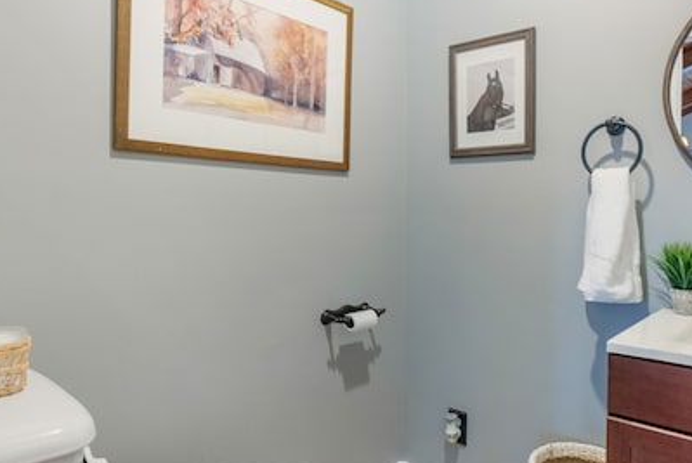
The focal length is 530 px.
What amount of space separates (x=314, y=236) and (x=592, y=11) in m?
1.20

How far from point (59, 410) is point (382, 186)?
1.37 metres

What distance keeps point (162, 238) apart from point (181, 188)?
0.15m

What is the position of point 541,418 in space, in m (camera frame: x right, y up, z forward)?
(0.69, -0.65, 1.80)

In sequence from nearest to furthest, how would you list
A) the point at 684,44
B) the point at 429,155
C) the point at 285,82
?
1. the point at 684,44
2. the point at 285,82
3. the point at 429,155

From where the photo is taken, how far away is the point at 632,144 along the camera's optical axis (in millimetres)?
1548

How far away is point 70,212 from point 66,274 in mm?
150

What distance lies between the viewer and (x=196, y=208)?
62.7 inches

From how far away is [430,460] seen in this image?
2140mm

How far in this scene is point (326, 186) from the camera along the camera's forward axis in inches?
75.1

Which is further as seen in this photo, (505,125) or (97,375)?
(505,125)

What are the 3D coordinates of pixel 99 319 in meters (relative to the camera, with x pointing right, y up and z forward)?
(-0.60, -0.22, 1.45)

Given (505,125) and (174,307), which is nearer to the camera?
(174,307)

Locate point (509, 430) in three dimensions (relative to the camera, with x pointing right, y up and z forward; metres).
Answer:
(0.60, -0.73, 1.89)

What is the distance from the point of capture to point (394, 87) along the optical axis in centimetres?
212

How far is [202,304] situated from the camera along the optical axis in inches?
63.7

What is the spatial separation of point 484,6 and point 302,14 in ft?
2.23

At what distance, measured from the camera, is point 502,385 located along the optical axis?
191 centimetres

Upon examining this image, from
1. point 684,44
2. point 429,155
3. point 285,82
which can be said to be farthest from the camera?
point 429,155

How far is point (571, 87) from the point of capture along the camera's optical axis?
1.67 metres

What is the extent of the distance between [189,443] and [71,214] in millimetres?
715

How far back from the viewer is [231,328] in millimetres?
1686
